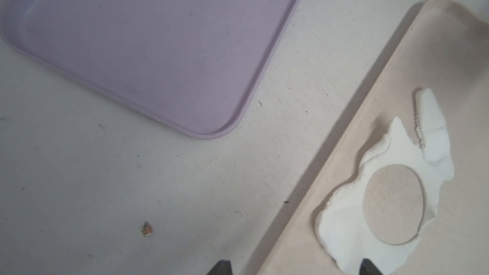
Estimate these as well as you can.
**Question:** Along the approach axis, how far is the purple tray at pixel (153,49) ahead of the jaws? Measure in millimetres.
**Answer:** 149 mm

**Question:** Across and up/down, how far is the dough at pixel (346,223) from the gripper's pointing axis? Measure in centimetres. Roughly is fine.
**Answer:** right 7 cm, then down 5 cm

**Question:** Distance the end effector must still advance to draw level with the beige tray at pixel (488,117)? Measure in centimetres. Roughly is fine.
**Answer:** 15 cm

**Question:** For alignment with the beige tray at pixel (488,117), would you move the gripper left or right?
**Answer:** right

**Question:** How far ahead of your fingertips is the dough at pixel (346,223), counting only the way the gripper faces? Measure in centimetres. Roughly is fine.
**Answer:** 7 cm

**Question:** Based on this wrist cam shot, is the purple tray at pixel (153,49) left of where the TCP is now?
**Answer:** yes

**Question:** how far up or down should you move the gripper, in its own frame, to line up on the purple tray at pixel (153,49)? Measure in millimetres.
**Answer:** up 79 mm

